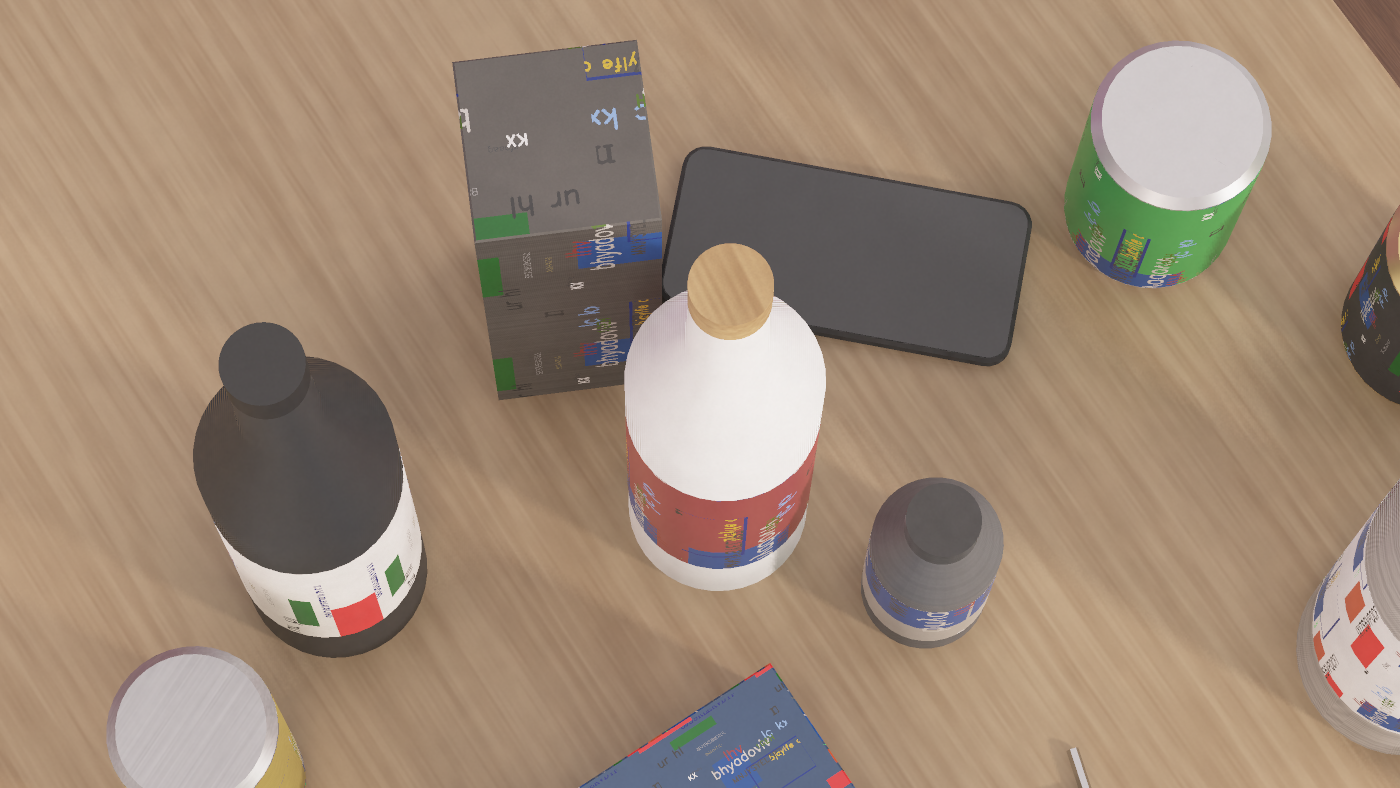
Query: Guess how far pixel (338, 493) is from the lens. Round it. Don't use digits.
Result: One hundred thirty-two centimetres.
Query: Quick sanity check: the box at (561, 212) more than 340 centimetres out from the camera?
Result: Nope.
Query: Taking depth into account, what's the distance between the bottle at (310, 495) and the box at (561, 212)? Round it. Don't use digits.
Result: Fourteen centimetres.
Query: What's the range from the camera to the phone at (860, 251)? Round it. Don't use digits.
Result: One hundred fifty-six centimetres.
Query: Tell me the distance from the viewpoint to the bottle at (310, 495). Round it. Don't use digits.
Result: One hundred thirty-one centimetres.
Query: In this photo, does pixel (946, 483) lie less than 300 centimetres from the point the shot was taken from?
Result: Yep.
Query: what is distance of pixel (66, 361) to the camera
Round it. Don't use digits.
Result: One hundred fifty-five centimetres.
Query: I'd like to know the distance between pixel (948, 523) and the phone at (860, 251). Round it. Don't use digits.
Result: Eighteen centimetres.
